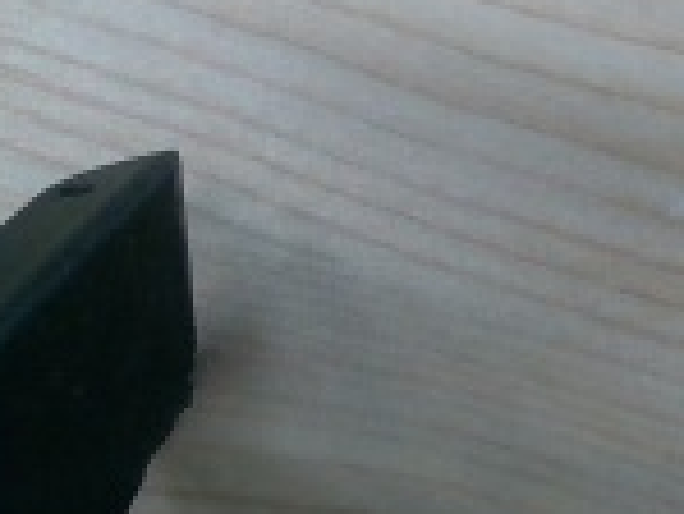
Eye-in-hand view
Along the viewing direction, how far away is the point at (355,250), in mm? about 109 millimetres
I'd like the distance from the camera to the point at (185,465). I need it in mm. about 103 millimetres
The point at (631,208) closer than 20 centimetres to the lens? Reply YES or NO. YES
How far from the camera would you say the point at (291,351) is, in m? about 0.106 metres
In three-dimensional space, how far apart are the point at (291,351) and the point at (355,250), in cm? about 1.3 centimetres
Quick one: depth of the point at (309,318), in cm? about 10.7 centimetres
